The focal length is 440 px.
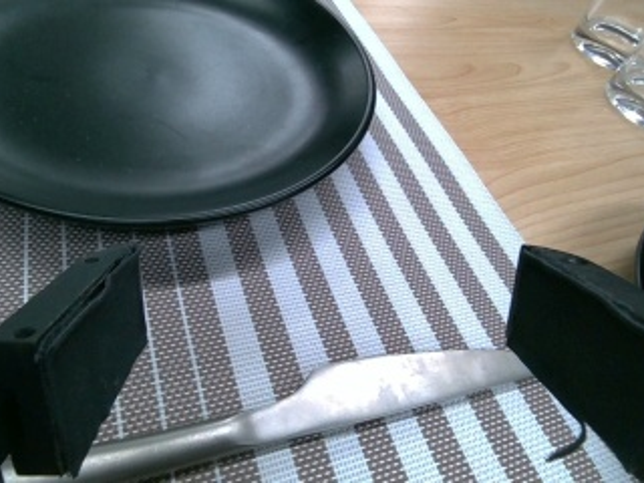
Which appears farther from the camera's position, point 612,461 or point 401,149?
point 401,149

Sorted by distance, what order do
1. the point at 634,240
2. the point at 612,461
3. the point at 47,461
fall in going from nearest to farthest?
the point at 47,461, the point at 612,461, the point at 634,240

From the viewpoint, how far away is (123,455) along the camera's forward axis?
122 mm

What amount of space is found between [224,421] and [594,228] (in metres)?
0.211

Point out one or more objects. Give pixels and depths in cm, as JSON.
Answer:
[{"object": "butter knife", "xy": [345, 395], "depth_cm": 14.6}]

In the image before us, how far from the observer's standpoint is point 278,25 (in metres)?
0.254

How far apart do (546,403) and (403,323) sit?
60 mm

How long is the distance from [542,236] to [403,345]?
0.104 metres

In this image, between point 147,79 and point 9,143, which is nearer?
point 9,143

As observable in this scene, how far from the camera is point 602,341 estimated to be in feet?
0.249

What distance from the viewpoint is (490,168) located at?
0.247m

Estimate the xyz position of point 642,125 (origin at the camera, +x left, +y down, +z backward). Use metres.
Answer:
(-0.216, -0.078, -0.311)

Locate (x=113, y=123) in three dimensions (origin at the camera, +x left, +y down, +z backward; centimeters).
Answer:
(9.4, -5.3, -18.9)

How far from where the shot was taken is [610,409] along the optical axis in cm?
7.5

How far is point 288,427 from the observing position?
136mm

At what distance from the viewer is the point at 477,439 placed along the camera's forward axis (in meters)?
0.155

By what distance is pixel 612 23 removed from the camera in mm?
350

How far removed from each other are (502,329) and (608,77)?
270 mm
